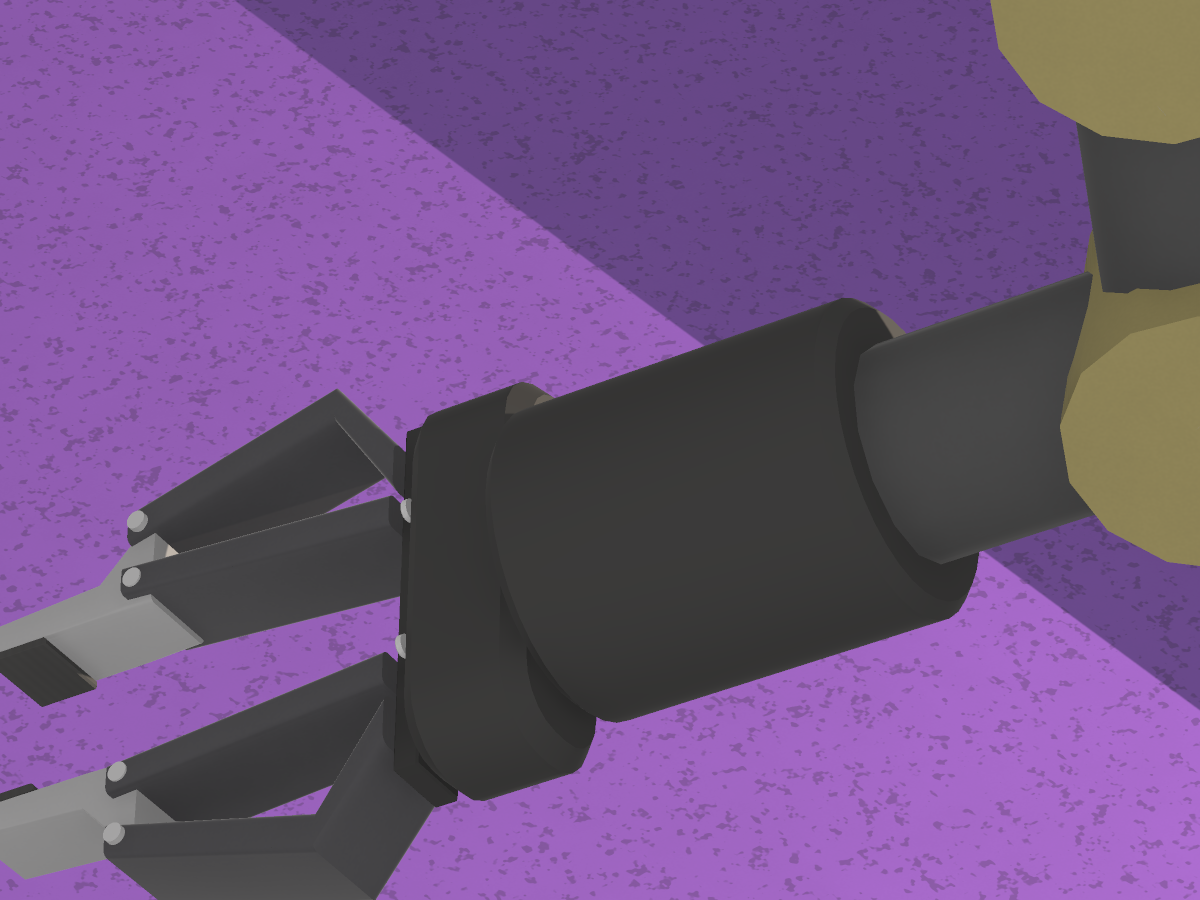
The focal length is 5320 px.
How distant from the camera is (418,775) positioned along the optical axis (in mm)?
1077

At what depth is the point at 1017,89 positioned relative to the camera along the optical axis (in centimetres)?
195.1

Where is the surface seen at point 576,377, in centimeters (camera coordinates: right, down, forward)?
(-0.8, -2.5, 180.3)

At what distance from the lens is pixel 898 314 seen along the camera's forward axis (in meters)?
1.837

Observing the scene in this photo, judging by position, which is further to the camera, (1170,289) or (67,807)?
(67,807)

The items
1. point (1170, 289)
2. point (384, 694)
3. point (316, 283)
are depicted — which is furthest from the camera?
point (316, 283)

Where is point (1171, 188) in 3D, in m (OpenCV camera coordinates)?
(0.106, -0.048, 0.986)

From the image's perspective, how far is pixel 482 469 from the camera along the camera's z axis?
1093 mm

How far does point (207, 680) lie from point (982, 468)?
674mm

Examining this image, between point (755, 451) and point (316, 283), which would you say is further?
point (316, 283)

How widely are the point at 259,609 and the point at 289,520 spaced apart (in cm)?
2.4

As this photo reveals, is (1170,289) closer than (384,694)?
Yes

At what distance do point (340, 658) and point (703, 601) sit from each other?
2.110 feet

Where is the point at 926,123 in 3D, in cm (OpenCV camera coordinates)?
(11.9, -11.9, 193.2)

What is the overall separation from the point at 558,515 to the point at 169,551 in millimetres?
127

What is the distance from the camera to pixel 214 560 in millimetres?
1128

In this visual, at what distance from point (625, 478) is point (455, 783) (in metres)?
0.075

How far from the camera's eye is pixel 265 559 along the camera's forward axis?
1122 millimetres

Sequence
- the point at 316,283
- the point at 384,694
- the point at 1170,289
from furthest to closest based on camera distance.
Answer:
the point at 316,283, the point at 384,694, the point at 1170,289

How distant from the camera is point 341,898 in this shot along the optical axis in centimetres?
108.9

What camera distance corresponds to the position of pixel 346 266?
6.076ft

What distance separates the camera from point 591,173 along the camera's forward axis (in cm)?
190.1

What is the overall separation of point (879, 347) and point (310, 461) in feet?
0.491
